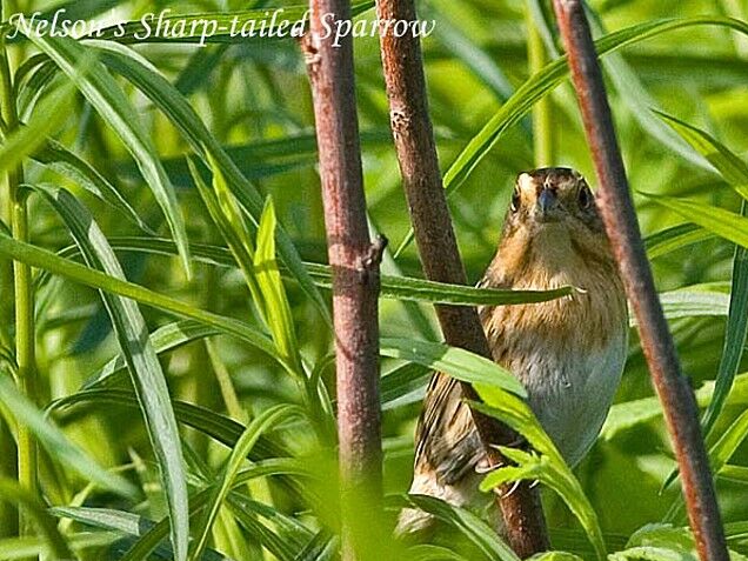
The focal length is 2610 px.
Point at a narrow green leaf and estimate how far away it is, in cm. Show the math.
Pixel: (324, 278)
Edges: (65, 249), (568, 292)
Size in the image = sqrt((568 - 65)^2 + (292 - 249)^2) = 505 px
Real size ≈ 10.1 cm
Distance = focal length * real size / size in the image = 2610 * 10.1 / 505 = 52.2 cm
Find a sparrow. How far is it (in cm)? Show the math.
Pixel: (535, 340)
Edges: (419, 531), (592, 195)
Size in the image = sqrt((592 - 419)^2 + (531 - 195)^2) = 378 px
Real size ≈ 10.7 cm
Distance = focal length * real size / size in the image = 2610 * 10.7 / 378 = 73.9 cm
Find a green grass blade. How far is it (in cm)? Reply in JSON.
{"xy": [137, 369], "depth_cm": 52.3}
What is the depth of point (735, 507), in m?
0.780
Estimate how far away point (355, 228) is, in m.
0.494
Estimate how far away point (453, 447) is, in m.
0.741
